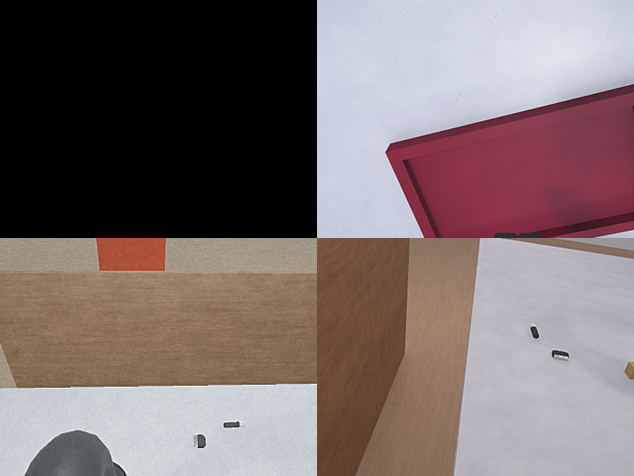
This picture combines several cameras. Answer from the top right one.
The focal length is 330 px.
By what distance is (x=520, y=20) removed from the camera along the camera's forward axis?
171 millimetres

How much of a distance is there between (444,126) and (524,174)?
0.190 ft

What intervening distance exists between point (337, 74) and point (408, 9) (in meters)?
0.055

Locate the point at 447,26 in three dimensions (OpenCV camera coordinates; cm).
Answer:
(-1.5, -4.8, 17.3)

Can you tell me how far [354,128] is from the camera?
0.199 meters

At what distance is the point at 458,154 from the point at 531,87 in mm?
59

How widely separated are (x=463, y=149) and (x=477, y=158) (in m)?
0.011

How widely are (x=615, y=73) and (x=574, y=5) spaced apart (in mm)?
44

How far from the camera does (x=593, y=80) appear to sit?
18.2 cm

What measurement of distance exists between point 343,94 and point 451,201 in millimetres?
93

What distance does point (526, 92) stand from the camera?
0.187 m

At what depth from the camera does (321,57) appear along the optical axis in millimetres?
183

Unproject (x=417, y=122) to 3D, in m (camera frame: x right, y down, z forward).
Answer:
(-0.034, 0.002, 0.196)

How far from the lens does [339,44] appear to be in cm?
17.9

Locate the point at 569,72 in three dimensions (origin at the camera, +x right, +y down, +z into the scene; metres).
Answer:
(0.052, -0.025, 0.181)

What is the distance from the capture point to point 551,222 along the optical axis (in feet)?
0.723

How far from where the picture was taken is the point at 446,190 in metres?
0.212

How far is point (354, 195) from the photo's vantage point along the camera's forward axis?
220 mm
